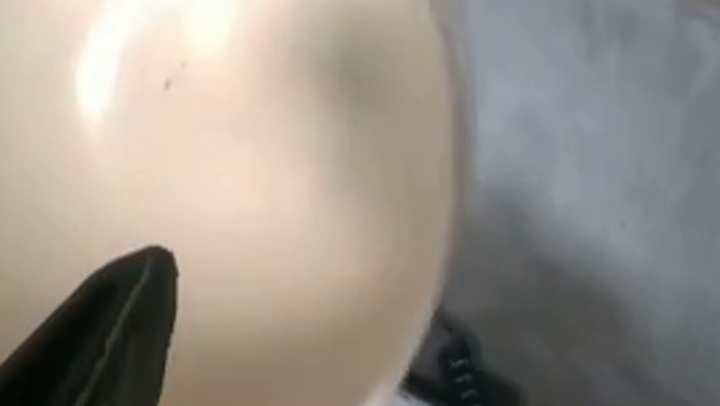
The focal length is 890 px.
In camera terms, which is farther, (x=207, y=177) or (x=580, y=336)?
(x=580, y=336)

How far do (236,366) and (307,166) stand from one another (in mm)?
56

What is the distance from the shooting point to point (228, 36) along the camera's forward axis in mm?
229

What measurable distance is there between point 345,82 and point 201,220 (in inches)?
2.14

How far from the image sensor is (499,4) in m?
0.762

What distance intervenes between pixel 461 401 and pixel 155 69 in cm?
44.9

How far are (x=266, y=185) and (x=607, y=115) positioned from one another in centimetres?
54.1

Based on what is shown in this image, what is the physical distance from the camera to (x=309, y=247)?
237mm

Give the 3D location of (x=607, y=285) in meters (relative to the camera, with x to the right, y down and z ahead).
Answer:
(0.211, 0.070, 0.730)

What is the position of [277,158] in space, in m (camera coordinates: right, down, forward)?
(-0.021, -0.011, 0.238)

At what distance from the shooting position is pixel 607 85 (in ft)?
2.374

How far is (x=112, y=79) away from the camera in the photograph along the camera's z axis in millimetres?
229

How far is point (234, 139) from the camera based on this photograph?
23.8 cm

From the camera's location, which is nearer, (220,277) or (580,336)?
(220,277)

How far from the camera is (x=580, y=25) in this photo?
73.4 centimetres

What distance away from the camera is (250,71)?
23.2 centimetres

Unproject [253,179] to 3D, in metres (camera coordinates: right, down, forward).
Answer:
(-0.028, -0.006, 0.240)

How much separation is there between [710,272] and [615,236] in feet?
0.270

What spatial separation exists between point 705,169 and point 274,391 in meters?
0.561

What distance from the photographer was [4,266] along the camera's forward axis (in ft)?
0.739

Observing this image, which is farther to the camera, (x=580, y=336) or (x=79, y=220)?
(x=580, y=336)
